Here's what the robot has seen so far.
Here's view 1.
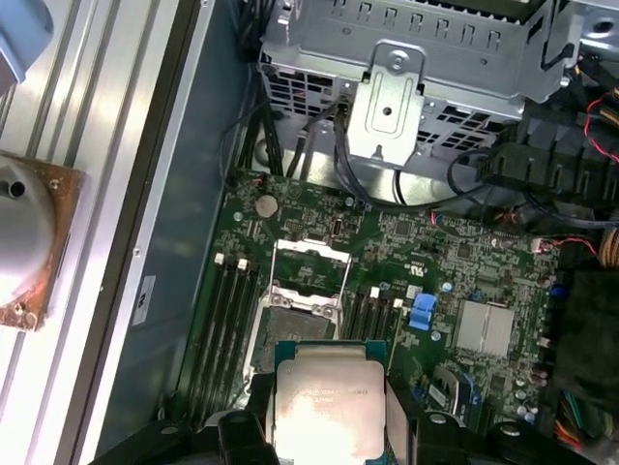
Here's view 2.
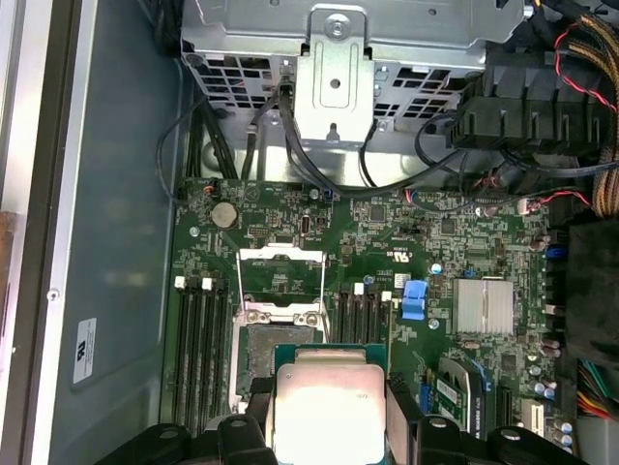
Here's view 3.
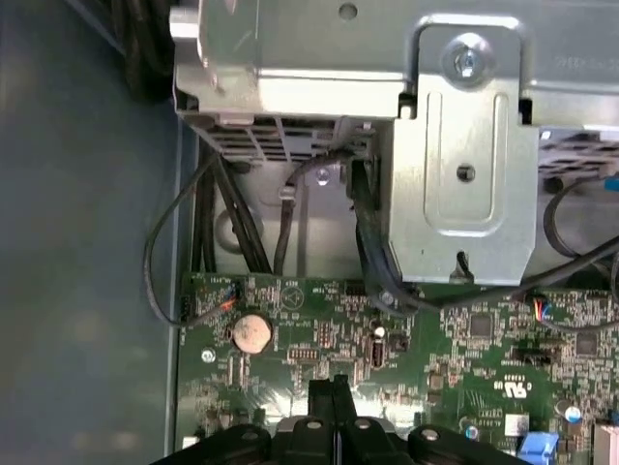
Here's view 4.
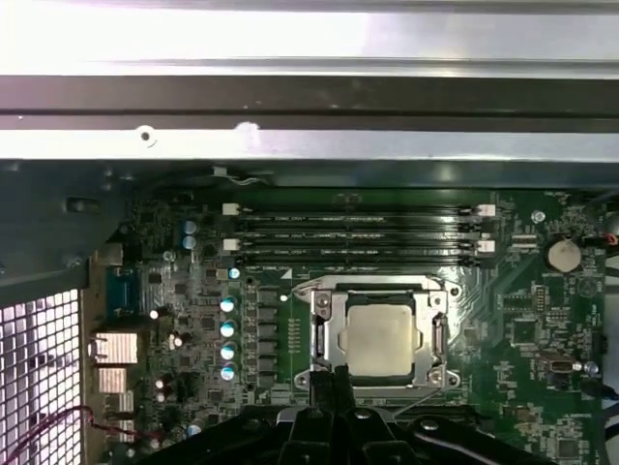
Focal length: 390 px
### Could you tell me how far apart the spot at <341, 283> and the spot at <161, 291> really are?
11.1 cm.

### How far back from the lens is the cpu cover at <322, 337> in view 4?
23.2 cm.

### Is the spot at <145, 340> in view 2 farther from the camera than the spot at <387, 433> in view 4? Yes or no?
Yes.

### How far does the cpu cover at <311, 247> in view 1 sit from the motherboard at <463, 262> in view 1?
14.3 cm.

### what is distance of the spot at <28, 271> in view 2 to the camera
15.5 cm.

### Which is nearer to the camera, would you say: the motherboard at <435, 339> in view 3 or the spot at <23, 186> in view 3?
The spot at <23, 186> in view 3.

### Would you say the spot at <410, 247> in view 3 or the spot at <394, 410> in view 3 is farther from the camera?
The spot at <394, 410> in view 3.

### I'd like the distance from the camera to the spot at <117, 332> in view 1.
19.1 cm.

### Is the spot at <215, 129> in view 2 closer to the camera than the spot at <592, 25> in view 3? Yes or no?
No.

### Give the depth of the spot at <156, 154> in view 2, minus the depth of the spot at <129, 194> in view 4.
7.4 cm.

